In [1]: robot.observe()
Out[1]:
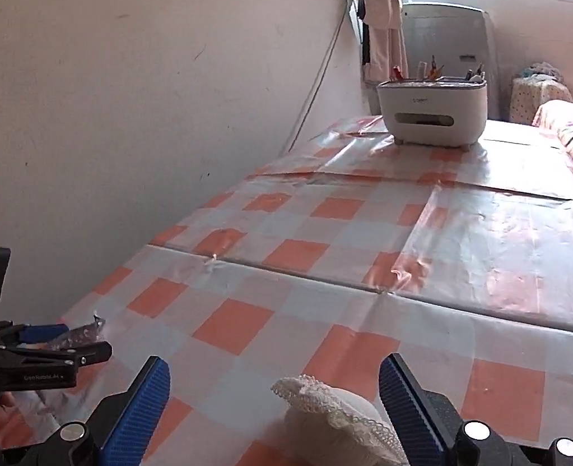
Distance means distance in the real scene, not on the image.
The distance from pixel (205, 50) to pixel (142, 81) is 7.8 in.
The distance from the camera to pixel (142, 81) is 23.9 in.
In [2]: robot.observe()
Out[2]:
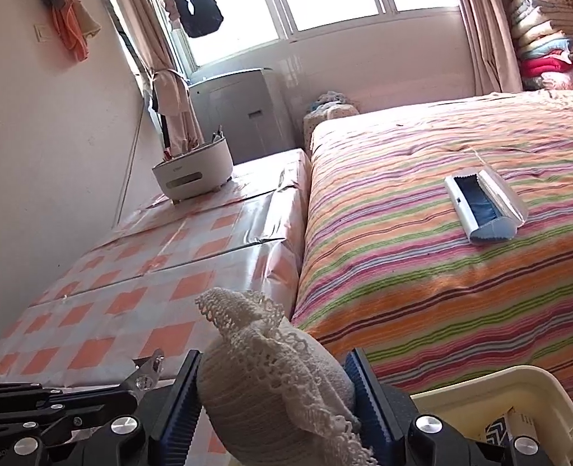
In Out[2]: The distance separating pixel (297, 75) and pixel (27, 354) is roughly 101.5 in.
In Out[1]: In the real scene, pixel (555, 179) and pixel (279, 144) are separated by 29.1 in, point to point.
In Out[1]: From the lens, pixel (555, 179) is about 15.7 in away.
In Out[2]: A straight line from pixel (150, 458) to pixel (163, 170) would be 34.9 in long.
